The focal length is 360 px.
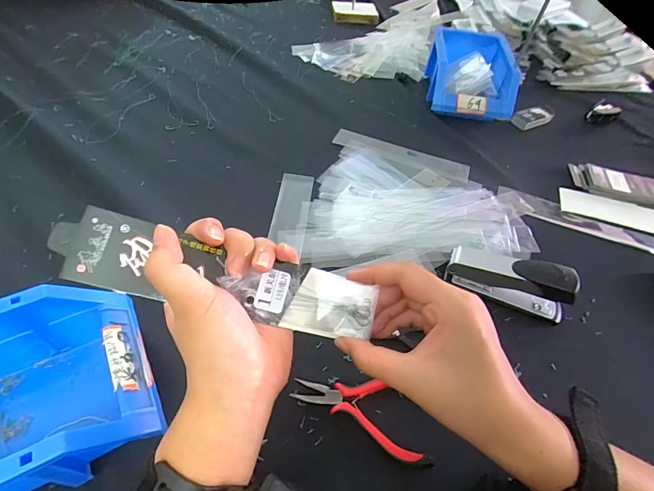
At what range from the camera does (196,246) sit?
0.242 meters

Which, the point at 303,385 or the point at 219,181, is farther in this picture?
the point at 219,181

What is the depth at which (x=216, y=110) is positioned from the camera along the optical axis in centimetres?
56.0

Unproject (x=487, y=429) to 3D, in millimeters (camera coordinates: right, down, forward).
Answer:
(98, 112, 219)

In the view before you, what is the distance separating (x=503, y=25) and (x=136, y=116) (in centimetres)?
80.0

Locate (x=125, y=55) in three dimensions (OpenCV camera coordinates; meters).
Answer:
(-0.357, -0.336, 0.637)

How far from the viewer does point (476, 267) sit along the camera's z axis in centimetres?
36.7

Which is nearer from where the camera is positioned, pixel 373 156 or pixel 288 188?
pixel 288 188

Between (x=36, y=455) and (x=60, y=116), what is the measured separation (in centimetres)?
47.5

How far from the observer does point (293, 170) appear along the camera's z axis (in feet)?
1.598

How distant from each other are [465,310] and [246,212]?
11.52 inches

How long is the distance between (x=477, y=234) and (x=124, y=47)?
68.6 centimetres

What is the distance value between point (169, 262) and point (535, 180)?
51.3 centimetres

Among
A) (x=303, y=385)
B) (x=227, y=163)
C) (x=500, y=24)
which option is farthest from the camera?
(x=500, y=24)

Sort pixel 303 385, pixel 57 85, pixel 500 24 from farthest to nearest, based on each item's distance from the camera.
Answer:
pixel 500 24, pixel 57 85, pixel 303 385

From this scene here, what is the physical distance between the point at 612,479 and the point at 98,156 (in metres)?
0.584

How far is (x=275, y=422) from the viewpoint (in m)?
0.297

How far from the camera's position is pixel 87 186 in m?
0.430

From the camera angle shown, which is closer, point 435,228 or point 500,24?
point 435,228

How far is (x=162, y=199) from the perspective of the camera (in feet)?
1.423

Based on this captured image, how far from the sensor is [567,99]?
687mm

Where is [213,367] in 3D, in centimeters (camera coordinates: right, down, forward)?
(-6.5, 6.9, 20.4)

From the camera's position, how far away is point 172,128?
519 millimetres
